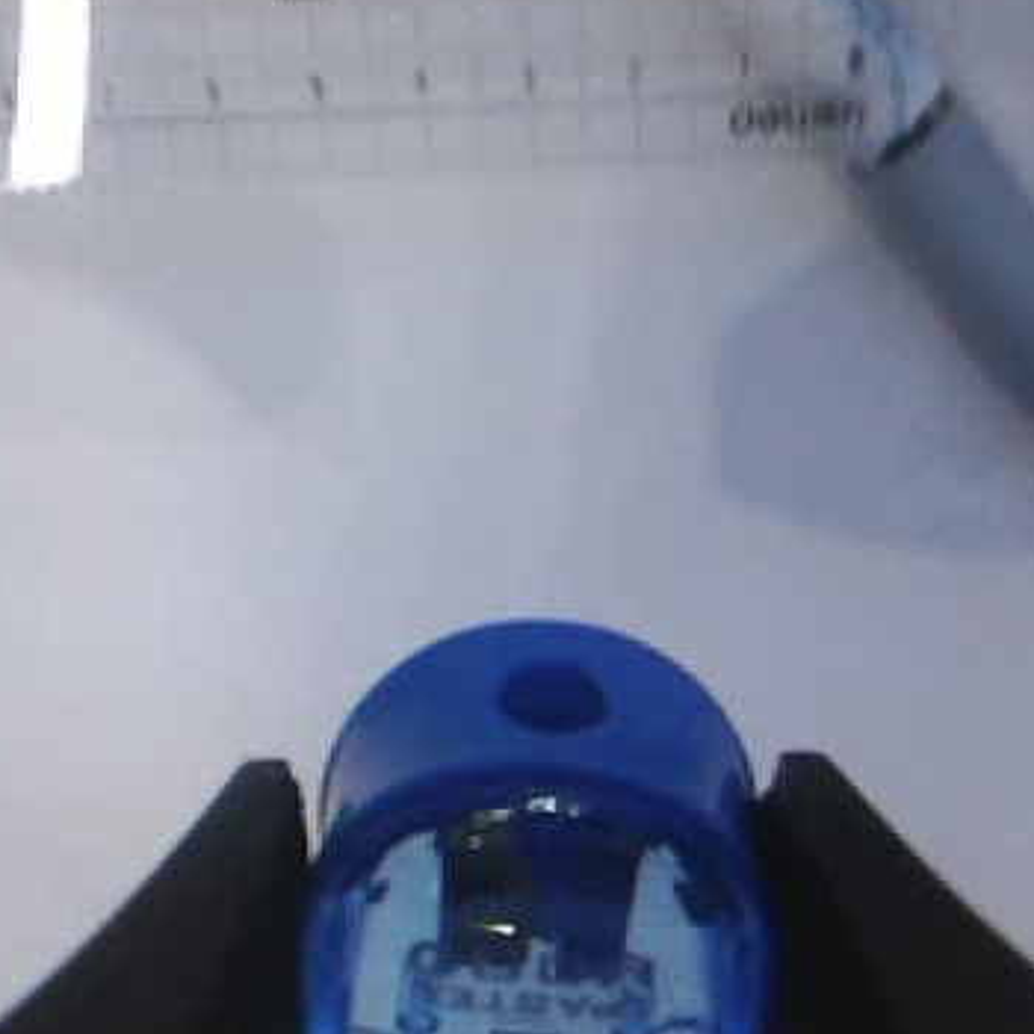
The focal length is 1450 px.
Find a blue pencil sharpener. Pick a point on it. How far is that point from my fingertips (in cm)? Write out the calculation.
Where the fingertips would meet: pixel (523, 797), depth ~ 12.1 cm
Blue pencil sharpener: pixel (539, 908), depth ~ 10.5 cm
Forward = object depth - fingertip depth = 10.5 - 12.1 = -1.6 cm
Right of the fingertips ~ 0.1 cm
Down from the fingertips ~ 0.5 cm
Distance = sqrt(forward**2 + right**2 + down**2) = sqrt((-1.6)**2 + 0.1**2 + 0.5**2) = 1.7 cm
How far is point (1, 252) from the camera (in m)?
0.159
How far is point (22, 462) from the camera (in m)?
0.172
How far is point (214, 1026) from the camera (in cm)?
8.4
